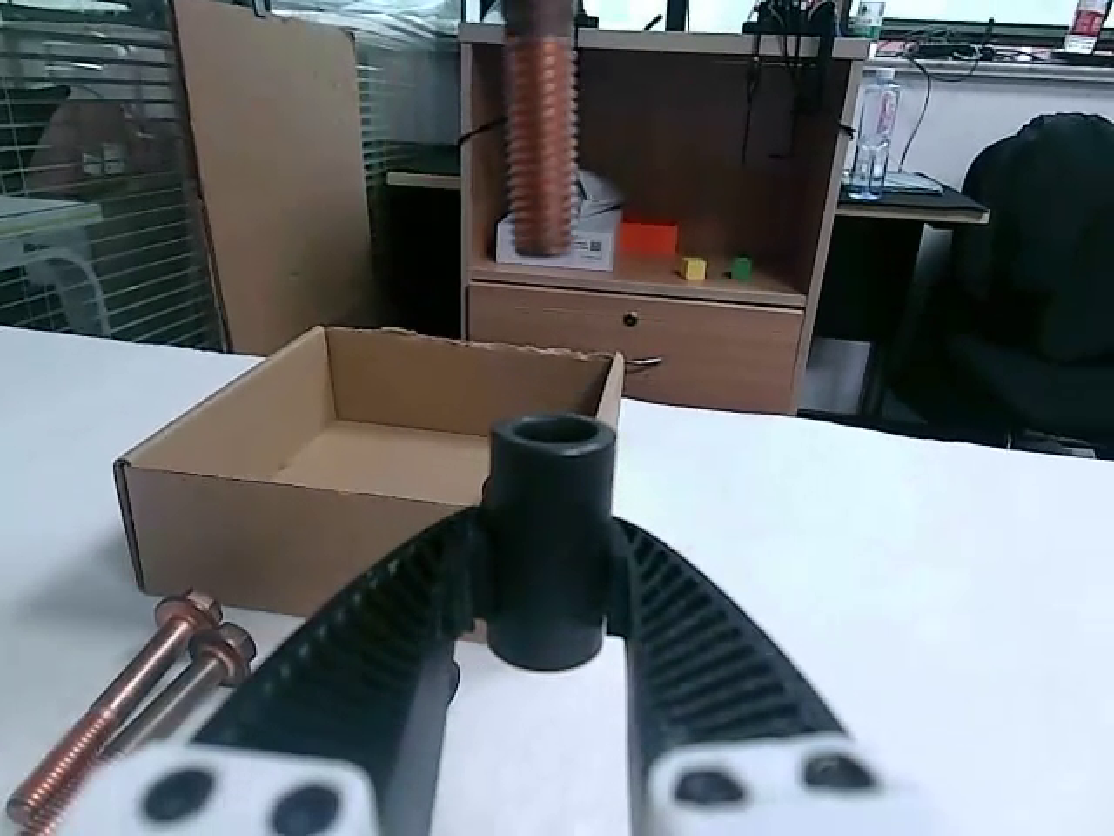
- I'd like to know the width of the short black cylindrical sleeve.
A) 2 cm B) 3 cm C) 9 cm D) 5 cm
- A)
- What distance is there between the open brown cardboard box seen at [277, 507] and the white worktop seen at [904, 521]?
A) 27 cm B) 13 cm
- A)
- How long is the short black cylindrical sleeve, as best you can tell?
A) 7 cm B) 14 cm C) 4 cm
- C)
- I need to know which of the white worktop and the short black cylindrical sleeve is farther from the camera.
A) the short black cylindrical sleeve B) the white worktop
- B)
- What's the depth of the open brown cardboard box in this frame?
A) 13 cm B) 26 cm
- B)
